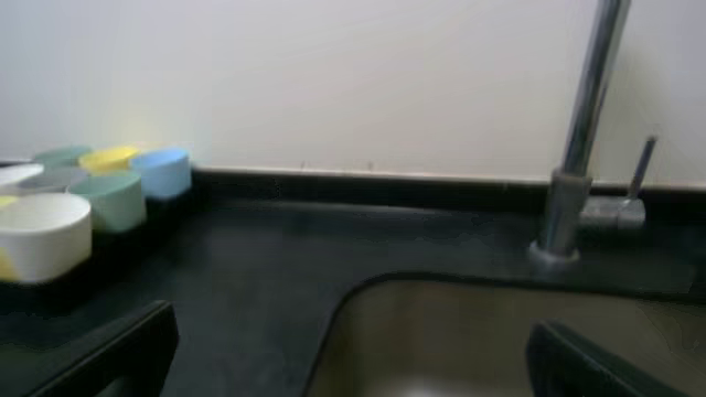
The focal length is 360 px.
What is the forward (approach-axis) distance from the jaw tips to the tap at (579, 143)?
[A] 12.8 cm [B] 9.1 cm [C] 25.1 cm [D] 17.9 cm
[C]

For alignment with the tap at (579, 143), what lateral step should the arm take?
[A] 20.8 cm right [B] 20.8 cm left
[A]

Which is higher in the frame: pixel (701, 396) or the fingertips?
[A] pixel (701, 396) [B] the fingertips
[B]

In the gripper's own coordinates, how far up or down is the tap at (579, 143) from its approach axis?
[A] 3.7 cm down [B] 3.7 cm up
[A]

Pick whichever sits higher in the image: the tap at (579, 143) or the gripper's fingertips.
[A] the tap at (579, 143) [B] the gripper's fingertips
[A]

